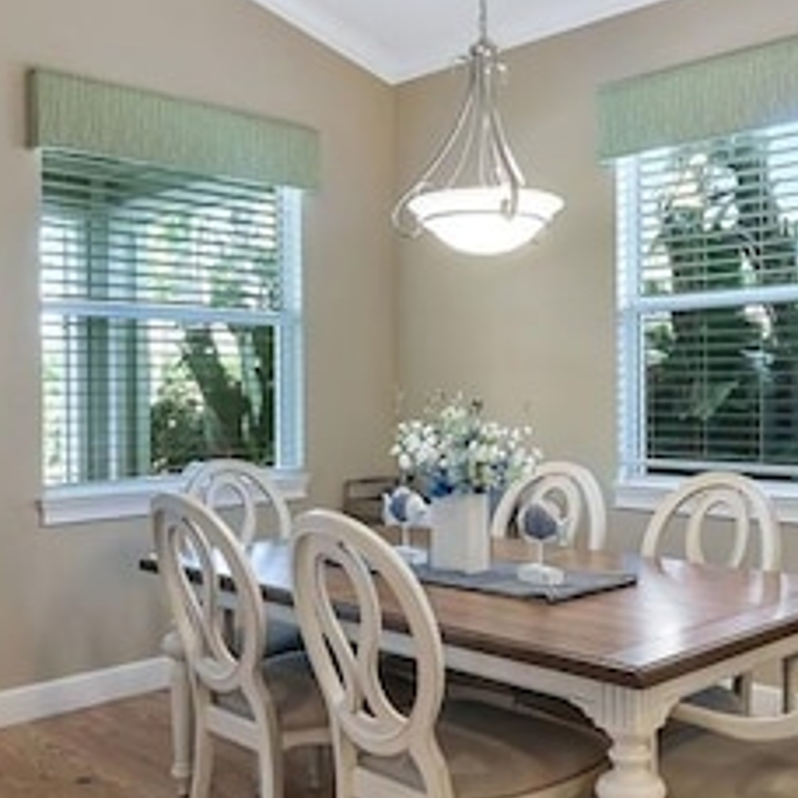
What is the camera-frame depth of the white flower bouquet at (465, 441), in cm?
287.5
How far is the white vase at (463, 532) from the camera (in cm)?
297.3
